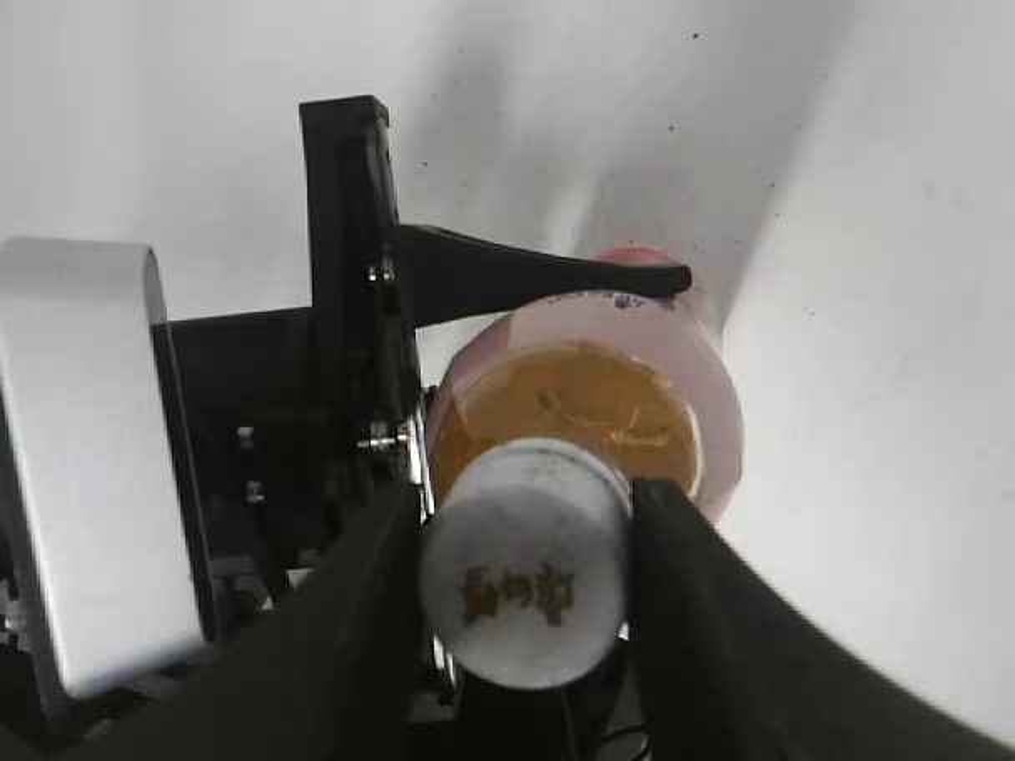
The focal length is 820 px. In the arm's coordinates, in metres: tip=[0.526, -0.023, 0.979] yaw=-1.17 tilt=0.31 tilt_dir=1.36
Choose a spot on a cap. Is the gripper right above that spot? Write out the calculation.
Cap: at (526, 576)
Going straight down, the gripper lands at: (530, 541)
Error right in the picture ≈ 0.004 m
Error up in the picture ≈ 0.006 m (measured parallel to the ground, though from here the point appears below the landing spot)
Picture right, in the arm's axes = (cos(yaw), sin(yaw)) = (cos(-1.17), sin(-1.17)) = (0.390, -0.921)
Picture up, in the arm's axes = (-sin(yaw), cos(yaw)) = (0.921, 0.390)
Move = error right · picture right + error up · picture up = 0.004 · (0.390, -0.921) + 0.006 · (0.921, 0.390) = (0.007, -0.001) m
New position = tip + move = (0.526, -0.023) + (0.007, -0.001) = (0.533, -0.024) m
Length of the move = √(0.007² + (-0.001)²) = 0.007 m
Lined up (within 0.02 m)? 0.007 < 0.02, so yes
